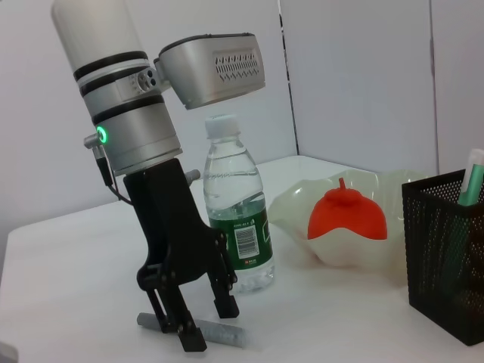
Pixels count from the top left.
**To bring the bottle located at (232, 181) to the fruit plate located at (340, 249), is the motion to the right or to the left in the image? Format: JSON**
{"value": "right"}

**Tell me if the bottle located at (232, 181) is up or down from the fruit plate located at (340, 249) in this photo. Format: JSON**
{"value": "up"}

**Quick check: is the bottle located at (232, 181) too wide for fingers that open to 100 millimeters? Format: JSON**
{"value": false}

